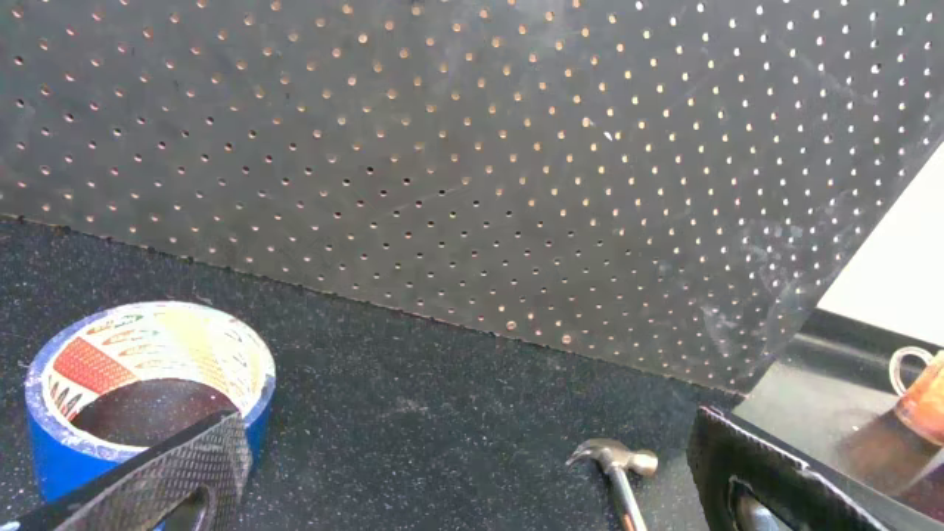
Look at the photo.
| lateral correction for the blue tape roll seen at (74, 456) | Left |
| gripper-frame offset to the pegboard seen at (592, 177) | Right by 81 millimetres, down by 31 millimetres, forward by 259 millimetres |
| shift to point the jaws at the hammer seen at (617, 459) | Right by 92 millimetres, down by 180 millimetres |
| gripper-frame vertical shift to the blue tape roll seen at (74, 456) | Down by 64 millimetres |
